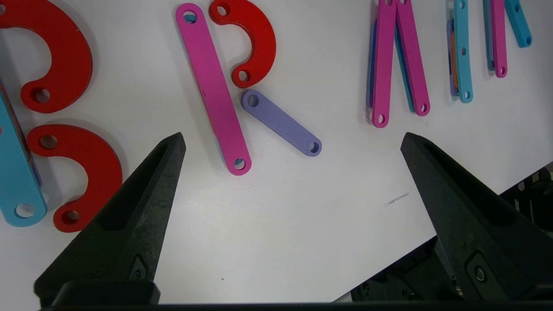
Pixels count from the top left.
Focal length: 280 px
Q: Depth reading at the spot at (x=408, y=103) (inches)? Digits only.
A: 12
Q: Taking 4.7 in as the threshold, is the spot at (x=316, y=132) beyond it from the camera? True or false?
A: true
Q: How far does the spot at (x=20, y=89) sit from the spot at (x=135, y=258) (inches)? Digits only.
A: 7
Q: I'm trying to tell which is farther from the camera, the spot at (x=135, y=258) or the spot at (x=217, y=111).
A: spot at (x=217, y=111)
Q: Is the camera more than 2.7 in away from the spot at (x=20, y=89)? True or false?
A: true
